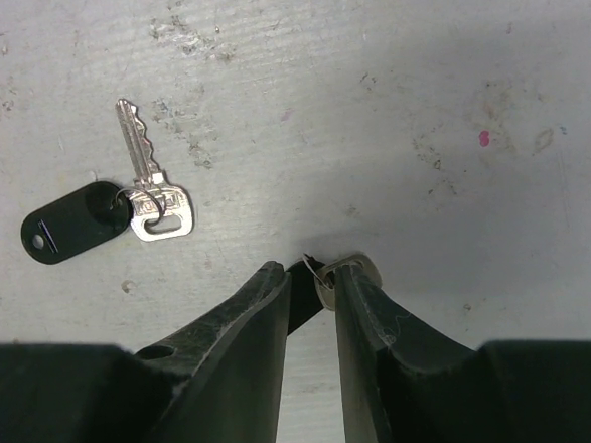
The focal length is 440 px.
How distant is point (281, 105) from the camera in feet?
0.496

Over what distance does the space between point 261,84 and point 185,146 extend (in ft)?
0.117

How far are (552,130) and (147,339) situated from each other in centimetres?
17.7

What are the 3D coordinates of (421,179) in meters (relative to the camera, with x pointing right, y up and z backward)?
(0.045, 0.015, -0.154)

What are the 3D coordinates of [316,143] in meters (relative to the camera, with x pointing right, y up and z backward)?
(0.008, 0.028, -0.154)

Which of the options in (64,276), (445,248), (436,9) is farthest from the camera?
(64,276)

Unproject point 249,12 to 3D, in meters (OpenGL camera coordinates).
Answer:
(-0.015, 0.068, -0.142)

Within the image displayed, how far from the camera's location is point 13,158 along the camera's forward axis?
0.169 m

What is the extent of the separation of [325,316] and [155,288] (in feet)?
0.230

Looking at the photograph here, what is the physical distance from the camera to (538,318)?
6.60 inches

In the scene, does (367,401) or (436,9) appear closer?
(367,401)

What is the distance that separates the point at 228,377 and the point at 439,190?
0.372 feet

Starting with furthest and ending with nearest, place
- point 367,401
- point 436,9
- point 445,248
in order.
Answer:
point 445,248, point 436,9, point 367,401

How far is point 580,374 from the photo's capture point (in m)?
0.031

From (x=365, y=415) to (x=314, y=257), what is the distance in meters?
0.094

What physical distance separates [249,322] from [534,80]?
12.2cm

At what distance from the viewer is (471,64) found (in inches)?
5.51

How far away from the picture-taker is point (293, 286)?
6.74 inches

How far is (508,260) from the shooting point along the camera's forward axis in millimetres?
161

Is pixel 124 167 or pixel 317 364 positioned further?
pixel 317 364

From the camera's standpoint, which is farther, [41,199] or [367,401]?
[41,199]

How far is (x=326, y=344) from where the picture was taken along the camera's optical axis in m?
0.182

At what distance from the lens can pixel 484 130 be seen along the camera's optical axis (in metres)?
0.146
